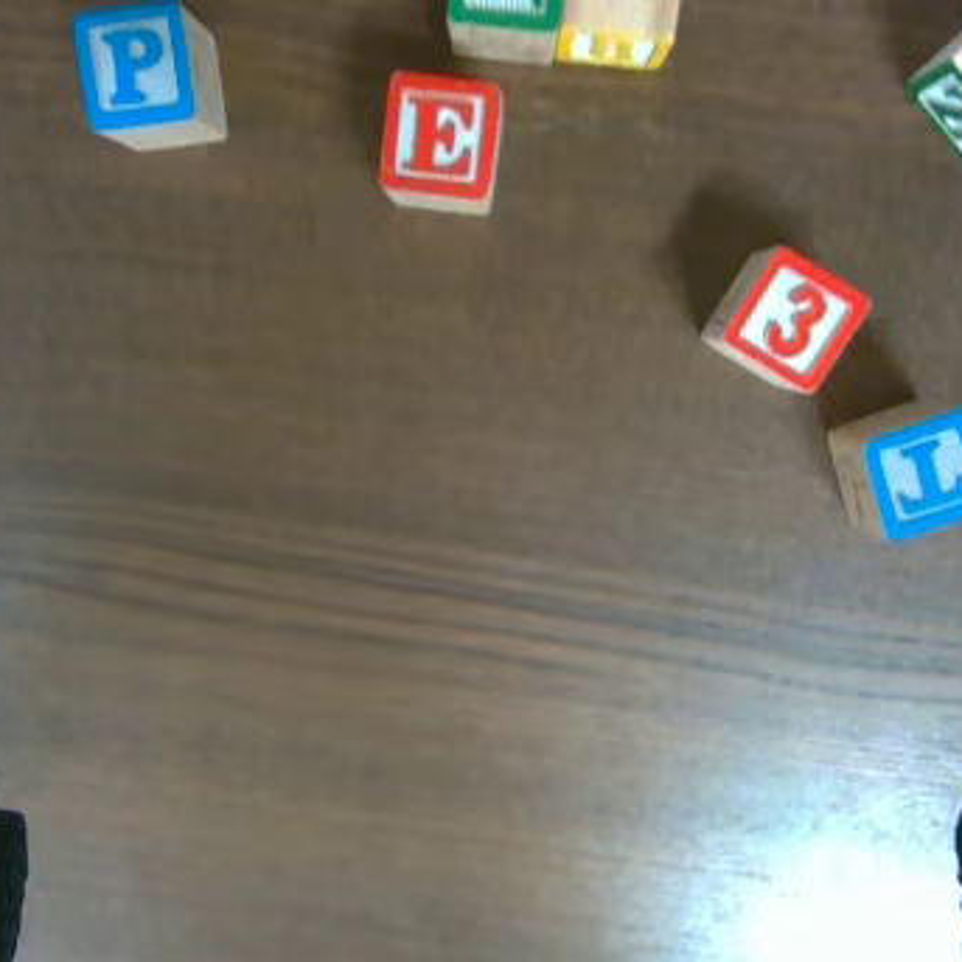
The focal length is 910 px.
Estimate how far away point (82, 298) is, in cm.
28.9
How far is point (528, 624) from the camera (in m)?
0.30
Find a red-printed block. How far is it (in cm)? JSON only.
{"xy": [444, 110], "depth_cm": 24.3}
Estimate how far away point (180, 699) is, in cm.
31.4
